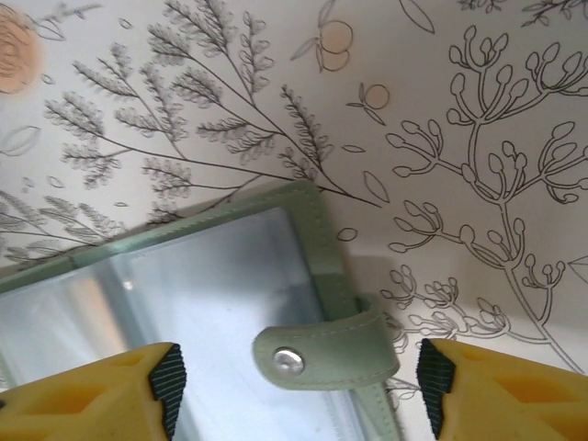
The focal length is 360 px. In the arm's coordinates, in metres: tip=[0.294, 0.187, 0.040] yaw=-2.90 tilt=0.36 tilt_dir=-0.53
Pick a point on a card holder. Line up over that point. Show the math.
Card holder: at (243, 284)
Where the gripper would land: (310, 337)
Gap right in the picture ~ -0.027 m
Gap up in the picture ~ 0.009 m
Picture right, in the arm's axes = (cos(yaw), sin(yaw)) = (cos(-2.90), sin(-2.90)) = (-0.971, -0.239)
Picture up, in the arm's axes = (-sin(yaw), cos(yaw)) = (0.239, -0.971)
Move = gap right * picture right + gap up * picture up = -0.027 * (-0.971, -0.239) + 0.009 * (0.239, -0.971) = (0.028, -0.002) m
Target = tip + move = (0.294, 0.187) + (0.028, -0.002) = (0.322, 0.185) m
Length of the move = sqrt(0.028**2 + (-0.002)**2) = 0.028 m
Already lined up (within 0.02 m)? 0.028 >= 0.02, so no
